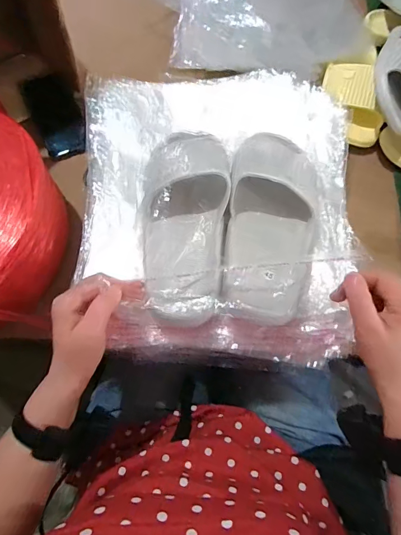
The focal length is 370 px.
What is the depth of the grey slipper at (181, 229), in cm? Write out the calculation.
Edges: (192, 133), (172, 324)
True span across the view: about 23.5 cm
Span in the image = sqrt((192 - 172)^2 + (324 - 133)^2) = 192 px
Depth = focal length * true span / span in the image = 370 * 23.5 / 192 = 45.3 cm
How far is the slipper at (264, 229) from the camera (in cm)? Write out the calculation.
Edges: (280, 136), (264, 323)
True span across the view: about 23.1 cm
Span in the image = sqrt((280 - 264)^2 + (323 - 136)^2) = 188 px
Depth = focal length * true span / span in the image = 370 * 23.1 / 188 = 45.5 cm
